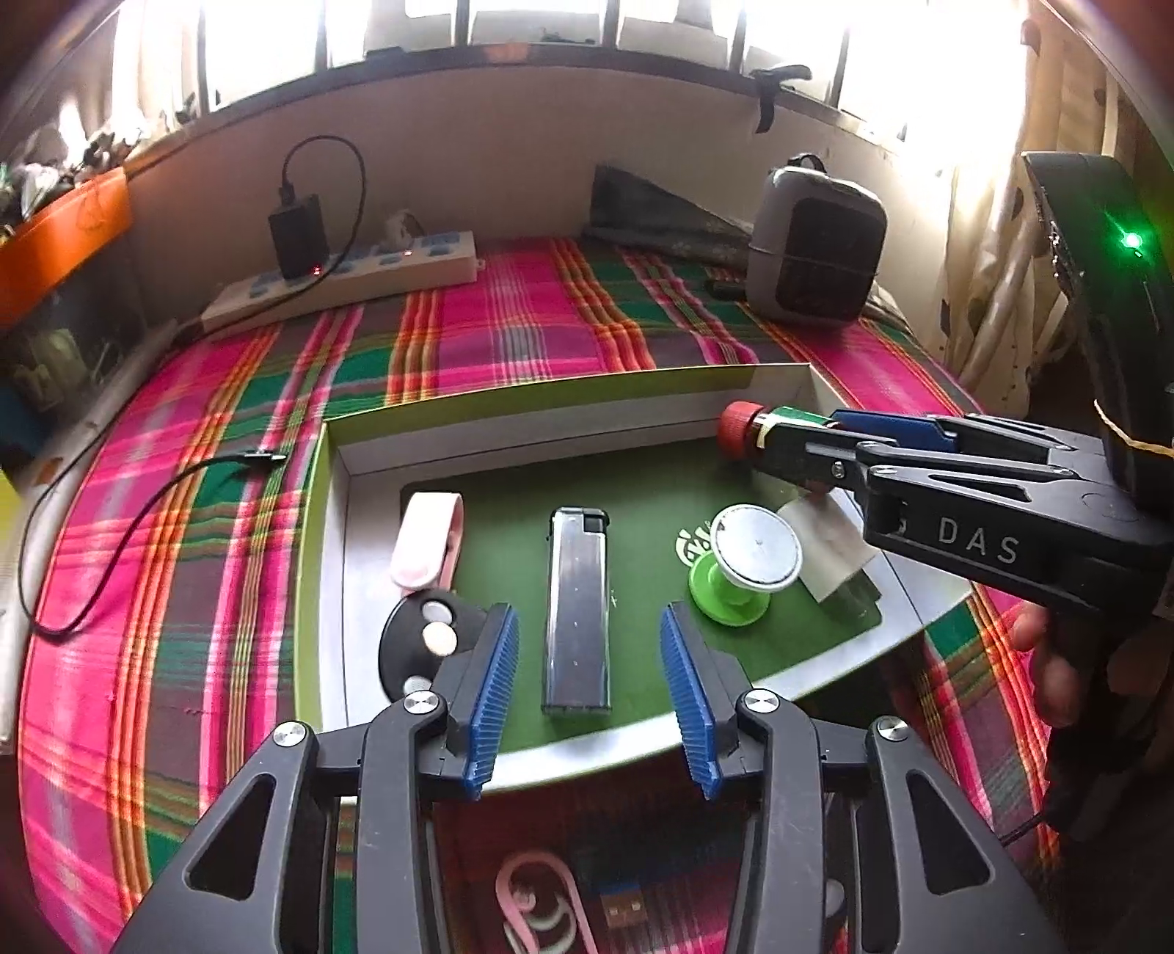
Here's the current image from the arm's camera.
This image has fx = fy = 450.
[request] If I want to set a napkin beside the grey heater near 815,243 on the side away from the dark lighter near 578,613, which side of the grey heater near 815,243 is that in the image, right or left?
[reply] right
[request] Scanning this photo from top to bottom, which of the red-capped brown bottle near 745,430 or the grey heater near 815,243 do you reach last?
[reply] the red-capped brown bottle
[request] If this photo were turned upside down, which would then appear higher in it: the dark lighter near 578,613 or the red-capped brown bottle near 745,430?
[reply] the dark lighter
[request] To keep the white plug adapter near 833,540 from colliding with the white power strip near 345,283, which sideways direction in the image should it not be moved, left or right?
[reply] left
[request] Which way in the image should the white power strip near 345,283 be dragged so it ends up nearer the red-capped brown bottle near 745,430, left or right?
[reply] right
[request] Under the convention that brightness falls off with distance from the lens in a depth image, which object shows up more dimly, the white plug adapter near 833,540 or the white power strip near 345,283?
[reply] the white power strip
